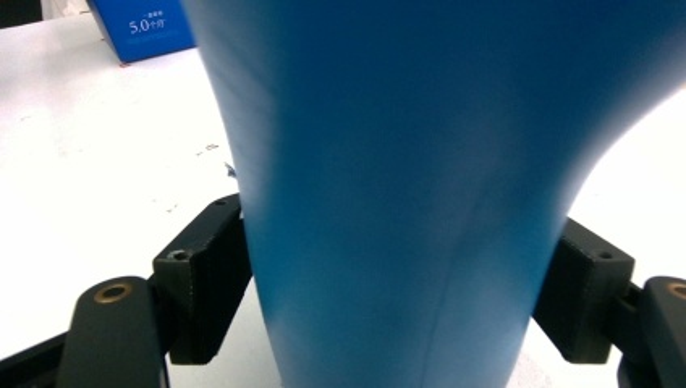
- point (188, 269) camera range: 6.7 centimeters
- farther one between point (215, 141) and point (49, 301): point (215, 141)
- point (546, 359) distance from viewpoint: 13.4 centimeters
